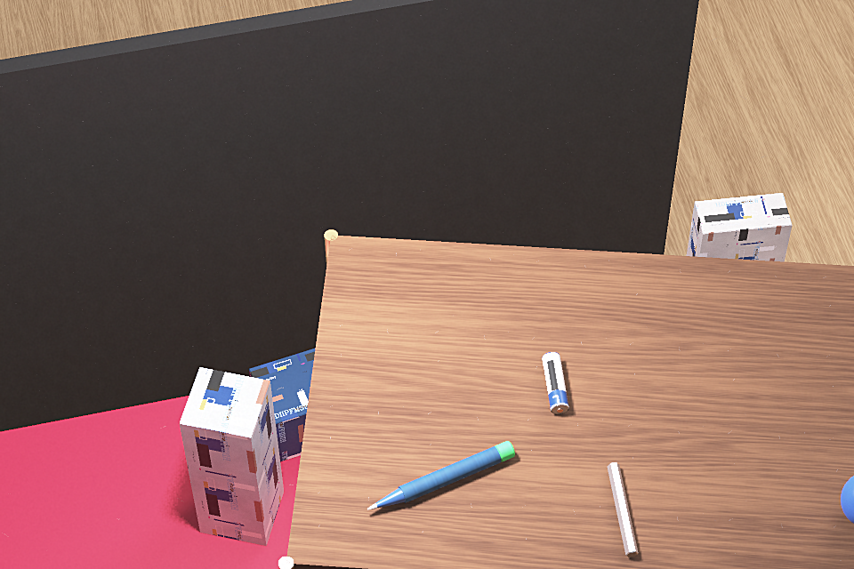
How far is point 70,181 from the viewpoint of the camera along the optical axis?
231.2 cm

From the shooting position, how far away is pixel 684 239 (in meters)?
3.27

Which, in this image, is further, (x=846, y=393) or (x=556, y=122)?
(x=556, y=122)

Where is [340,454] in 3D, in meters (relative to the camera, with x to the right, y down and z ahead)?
(-0.067, 0.131, 1.590)

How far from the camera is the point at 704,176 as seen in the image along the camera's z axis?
10.966 feet

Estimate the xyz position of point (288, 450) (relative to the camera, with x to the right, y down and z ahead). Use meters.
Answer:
(-0.135, 0.162, 2.024)

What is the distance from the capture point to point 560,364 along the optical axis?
1.62 metres

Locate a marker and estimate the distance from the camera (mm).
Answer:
(447, 475), 1564 mm

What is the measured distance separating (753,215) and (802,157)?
141.4 centimetres

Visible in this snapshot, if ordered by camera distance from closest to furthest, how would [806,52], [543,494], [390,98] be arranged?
1. [543,494]
2. [390,98]
3. [806,52]

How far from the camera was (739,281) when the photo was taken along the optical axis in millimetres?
1685

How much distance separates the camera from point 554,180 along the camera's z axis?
250.6 cm

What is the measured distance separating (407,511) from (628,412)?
7.59 inches

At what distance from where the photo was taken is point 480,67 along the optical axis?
231.3 cm

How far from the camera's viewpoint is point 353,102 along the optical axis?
231.3 centimetres

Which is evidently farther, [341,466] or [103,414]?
[103,414]

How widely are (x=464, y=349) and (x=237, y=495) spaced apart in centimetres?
36.5

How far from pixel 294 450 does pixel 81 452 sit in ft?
0.69
